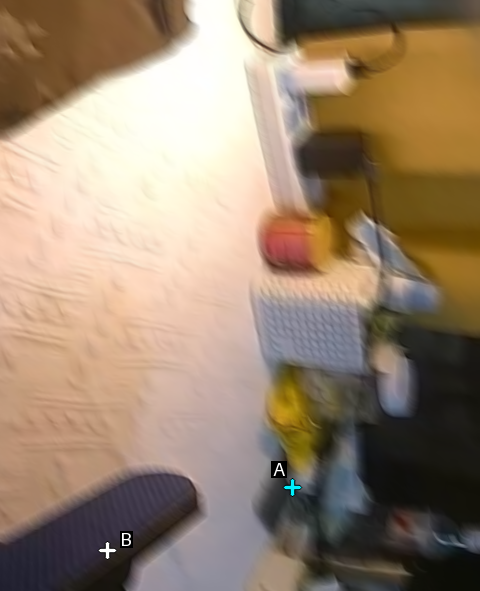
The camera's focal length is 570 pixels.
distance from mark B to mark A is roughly 626 mm
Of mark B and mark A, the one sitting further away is mark A.
